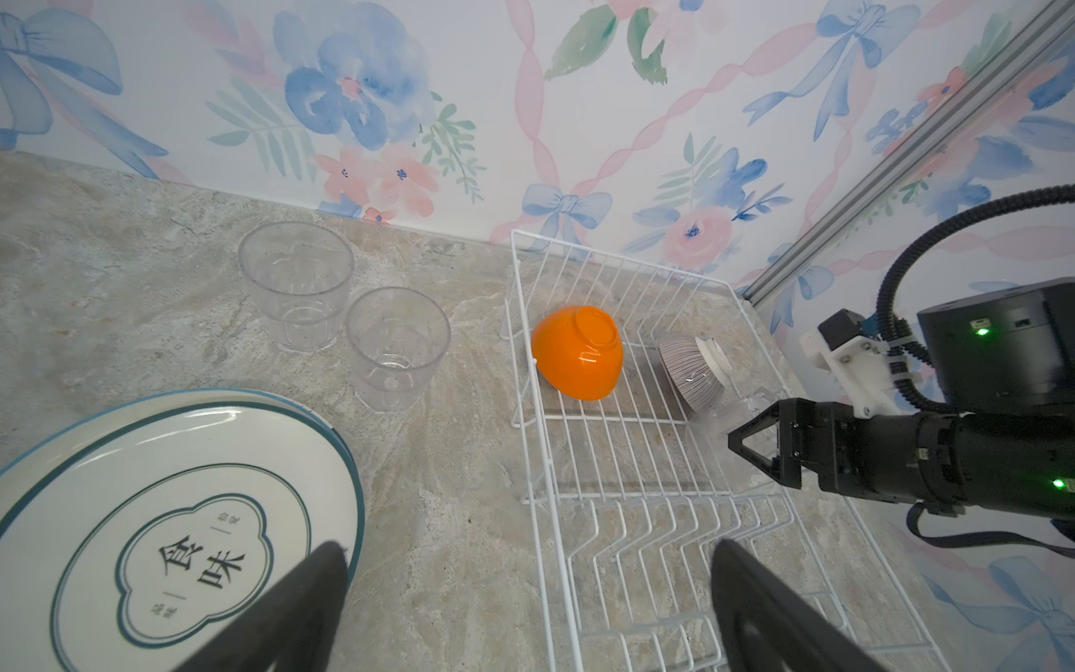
If the robot picked up the plate near column 185, row 495, it would carry it to the orange bowl near column 576, row 344 by moving it to the right in the frame.
Sliding the plate near column 185, row 495 over to the orange bowl near column 576, row 344 would move it in the image in this vertical direction: up.
Relative to the plate near column 185, row 495, the orange bowl near column 576, row 344 in camera depth is farther.
